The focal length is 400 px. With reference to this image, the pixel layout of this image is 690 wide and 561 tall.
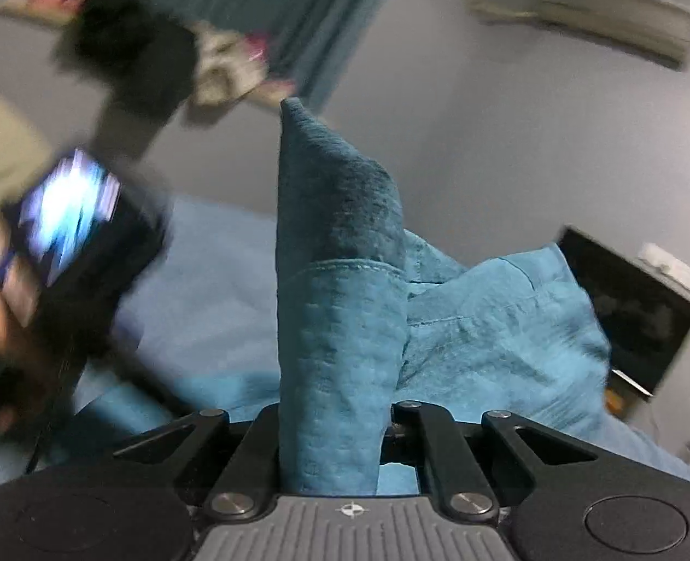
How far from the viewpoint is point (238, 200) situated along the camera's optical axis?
2.10 m

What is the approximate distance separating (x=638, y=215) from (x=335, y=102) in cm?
179.4

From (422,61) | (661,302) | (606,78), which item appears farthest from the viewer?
(422,61)

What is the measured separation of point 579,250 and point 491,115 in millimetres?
1176

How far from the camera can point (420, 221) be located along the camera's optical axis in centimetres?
264.3

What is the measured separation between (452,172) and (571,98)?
37.07 inches

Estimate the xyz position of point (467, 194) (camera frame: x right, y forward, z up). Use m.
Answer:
(0.772, 2.440, 0.539)

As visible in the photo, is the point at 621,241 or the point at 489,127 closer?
the point at 621,241

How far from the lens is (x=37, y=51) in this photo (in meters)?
1.09

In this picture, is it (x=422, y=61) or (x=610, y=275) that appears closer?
(x=610, y=275)

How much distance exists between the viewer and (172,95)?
4.864 ft

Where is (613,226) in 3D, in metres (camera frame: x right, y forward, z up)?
(1.427, 1.805, 0.292)

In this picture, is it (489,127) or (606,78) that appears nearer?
(606,78)

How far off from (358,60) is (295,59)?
367mm

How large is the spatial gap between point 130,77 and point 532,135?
2199 millimetres

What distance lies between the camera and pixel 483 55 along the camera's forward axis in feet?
8.13

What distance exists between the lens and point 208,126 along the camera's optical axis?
70.50 inches

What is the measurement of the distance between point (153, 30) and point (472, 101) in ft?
6.78

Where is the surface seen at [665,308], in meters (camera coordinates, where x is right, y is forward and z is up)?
(1.441, 1.405, -0.121)

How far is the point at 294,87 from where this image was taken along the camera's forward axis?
2057 millimetres

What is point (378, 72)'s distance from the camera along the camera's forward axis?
2.22 metres

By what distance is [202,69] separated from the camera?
1.54 metres

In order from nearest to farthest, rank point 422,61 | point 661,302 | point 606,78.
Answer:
point 661,302, point 606,78, point 422,61
